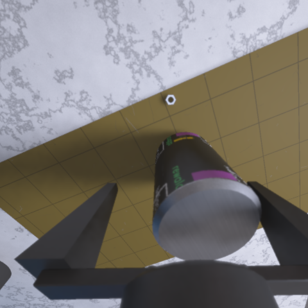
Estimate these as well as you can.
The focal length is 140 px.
the nut @ (171,103) to the point at (102,55) dist (m) ... 0.082
the can @ (200,201) depth (from camera) (m) ... 0.080
depth at the nut @ (171,103) (m) ... 0.158
